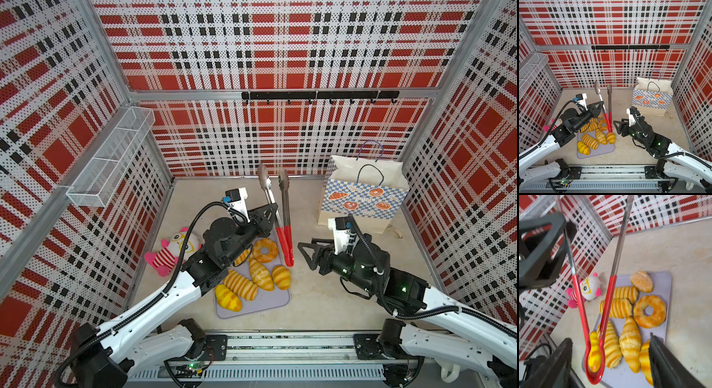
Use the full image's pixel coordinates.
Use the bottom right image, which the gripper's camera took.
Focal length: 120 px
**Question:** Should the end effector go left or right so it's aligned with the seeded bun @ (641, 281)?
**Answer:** Right.

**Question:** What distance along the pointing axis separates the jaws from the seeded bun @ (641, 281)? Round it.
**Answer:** 32 centimetres.

